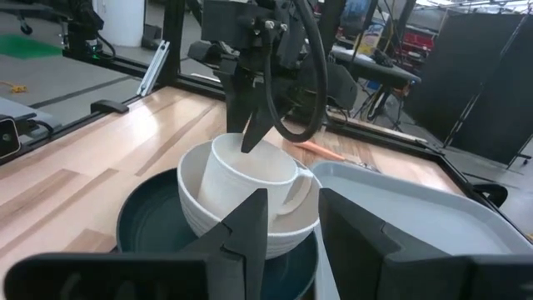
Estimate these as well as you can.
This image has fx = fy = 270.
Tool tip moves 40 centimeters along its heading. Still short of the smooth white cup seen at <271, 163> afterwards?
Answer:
no
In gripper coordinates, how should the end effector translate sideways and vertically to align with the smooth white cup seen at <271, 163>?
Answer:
left by 0.7 centimeters / down by 5.3 centimeters
